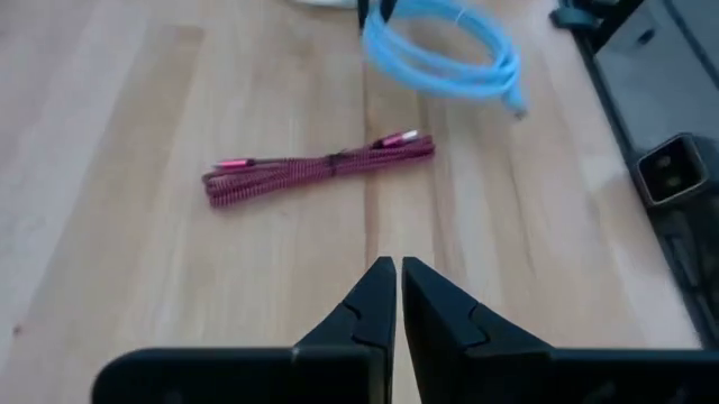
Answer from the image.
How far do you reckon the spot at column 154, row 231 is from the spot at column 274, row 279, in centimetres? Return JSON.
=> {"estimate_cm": 8.2}
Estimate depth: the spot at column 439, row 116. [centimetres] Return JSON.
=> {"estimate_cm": 31.1}
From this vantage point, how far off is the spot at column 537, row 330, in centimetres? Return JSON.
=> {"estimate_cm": 23.4}
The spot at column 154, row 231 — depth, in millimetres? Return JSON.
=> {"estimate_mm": 228}
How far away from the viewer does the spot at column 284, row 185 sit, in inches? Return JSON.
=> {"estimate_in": 10.0}
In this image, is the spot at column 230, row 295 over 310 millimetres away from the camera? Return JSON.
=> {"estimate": false}
